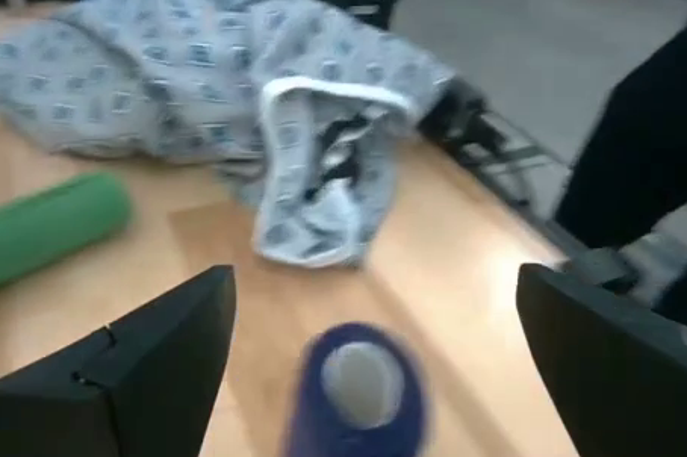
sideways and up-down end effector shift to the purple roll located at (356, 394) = Left 1 centimeter, down 3 centimeters
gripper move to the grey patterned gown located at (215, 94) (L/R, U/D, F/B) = Left 9 centimeters, up 1 centimeter, forward 22 centimeters
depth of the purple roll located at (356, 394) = 12 centimeters
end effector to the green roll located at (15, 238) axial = 13 centimeters
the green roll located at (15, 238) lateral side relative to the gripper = Left
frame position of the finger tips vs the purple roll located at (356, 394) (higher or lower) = Higher
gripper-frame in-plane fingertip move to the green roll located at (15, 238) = Left 18 centimeters, down 5 centimeters
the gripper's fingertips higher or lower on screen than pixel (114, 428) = Higher
